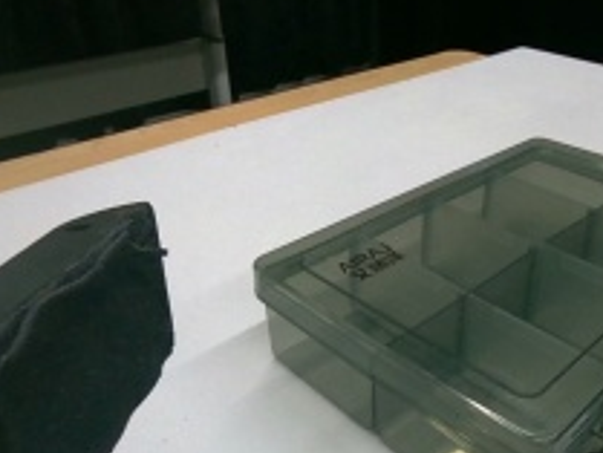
1. Could you figure out which of the spot at pixel (275, 321) and the spot at pixel (87, 12) is farther away?
spot at pixel (87, 12)
2. Which lies at the greater depth: the spot at pixel (235, 53) or the spot at pixel (281, 168)?
spot at pixel (235, 53)
3. The spot at pixel (67, 128) — depth? Answer in centimetres. Just the number.
177.3
4. Quick one: the spot at pixel (549, 388) nearer the lens than the spot at pixel (370, 292)?
Yes.
5. How far apart are the spot at pixel (67, 128) and the spot at pixel (235, 53) in real space, point to point? Answer in centimetres. Just the number.
50.0
